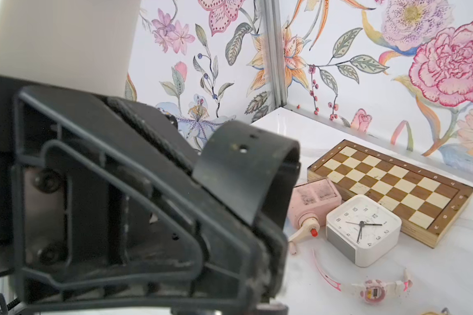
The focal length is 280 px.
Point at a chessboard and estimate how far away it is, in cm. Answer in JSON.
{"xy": [423, 197], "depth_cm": 44.5}
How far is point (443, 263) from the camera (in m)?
0.391
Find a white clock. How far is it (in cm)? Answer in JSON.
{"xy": [363, 228], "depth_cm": 41.9}
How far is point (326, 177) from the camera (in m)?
0.483
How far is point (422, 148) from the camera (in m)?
0.587
